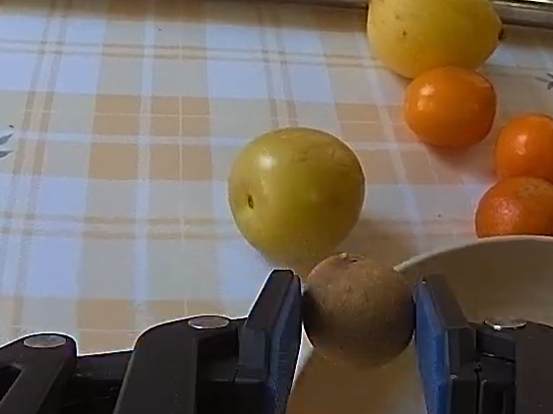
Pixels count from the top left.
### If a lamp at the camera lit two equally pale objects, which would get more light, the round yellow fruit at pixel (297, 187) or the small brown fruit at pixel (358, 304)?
The small brown fruit

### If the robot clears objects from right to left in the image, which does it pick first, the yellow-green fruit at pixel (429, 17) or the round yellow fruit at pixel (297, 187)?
The yellow-green fruit

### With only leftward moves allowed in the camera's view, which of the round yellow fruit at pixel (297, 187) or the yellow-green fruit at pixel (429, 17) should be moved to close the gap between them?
The yellow-green fruit

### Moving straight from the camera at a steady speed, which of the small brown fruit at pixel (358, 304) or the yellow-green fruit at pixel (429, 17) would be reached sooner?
The small brown fruit

